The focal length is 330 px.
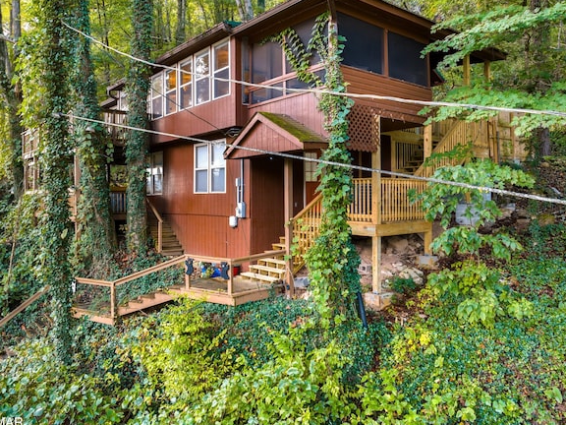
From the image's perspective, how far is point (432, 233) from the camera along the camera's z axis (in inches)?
335

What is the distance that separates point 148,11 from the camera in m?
10.9

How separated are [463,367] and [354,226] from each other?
3163mm

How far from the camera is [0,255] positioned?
12647 mm

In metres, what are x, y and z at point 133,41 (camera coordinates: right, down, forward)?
(-4.85, -5.53, 10.81)

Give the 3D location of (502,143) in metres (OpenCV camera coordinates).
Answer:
(7.17, -2.26, 10.69)

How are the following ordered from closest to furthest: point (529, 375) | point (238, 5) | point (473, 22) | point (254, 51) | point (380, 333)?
point (529, 375) < point (380, 333) < point (473, 22) < point (254, 51) < point (238, 5)

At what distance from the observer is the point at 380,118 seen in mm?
7797

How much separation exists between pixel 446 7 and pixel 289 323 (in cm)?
880

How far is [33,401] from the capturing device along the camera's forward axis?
543cm

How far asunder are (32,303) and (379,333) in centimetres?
1087

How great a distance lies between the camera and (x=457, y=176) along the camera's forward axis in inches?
225

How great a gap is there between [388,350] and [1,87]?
1718 centimetres

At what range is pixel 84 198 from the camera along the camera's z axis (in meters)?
10.8

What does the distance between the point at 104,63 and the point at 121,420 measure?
19665 mm

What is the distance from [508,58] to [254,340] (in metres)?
12.7

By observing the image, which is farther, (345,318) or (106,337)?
(106,337)

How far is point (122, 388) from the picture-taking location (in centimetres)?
720

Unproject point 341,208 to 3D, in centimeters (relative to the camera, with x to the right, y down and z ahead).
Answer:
(110, -8, 621)

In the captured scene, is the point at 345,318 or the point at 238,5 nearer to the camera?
the point at 345,318

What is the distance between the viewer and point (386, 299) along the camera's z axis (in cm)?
681

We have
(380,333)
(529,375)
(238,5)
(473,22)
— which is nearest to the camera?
(529,375)

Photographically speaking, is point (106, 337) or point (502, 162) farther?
point (502, 162)
